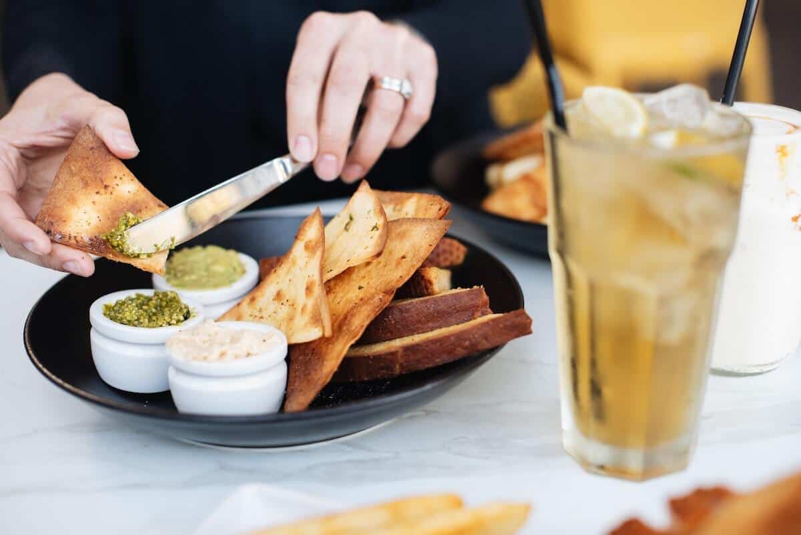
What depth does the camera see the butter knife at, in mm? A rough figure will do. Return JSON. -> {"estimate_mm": 715}
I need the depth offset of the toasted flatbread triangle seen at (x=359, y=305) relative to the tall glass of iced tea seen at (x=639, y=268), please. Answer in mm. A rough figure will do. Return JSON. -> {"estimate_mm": 105}
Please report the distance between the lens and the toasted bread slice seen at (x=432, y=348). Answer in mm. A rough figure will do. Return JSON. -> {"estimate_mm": 603}
